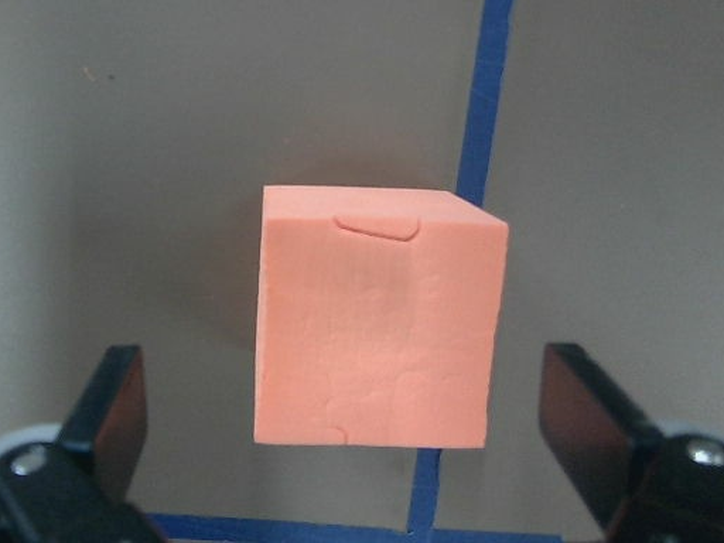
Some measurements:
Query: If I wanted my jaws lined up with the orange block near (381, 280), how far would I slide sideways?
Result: Approximately 0.010 m to the right.
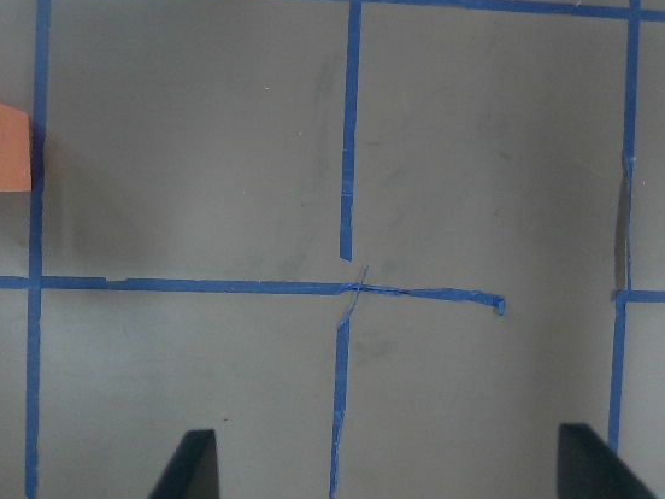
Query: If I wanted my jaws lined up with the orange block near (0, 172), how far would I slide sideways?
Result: Approximately 0.255 m to the left.
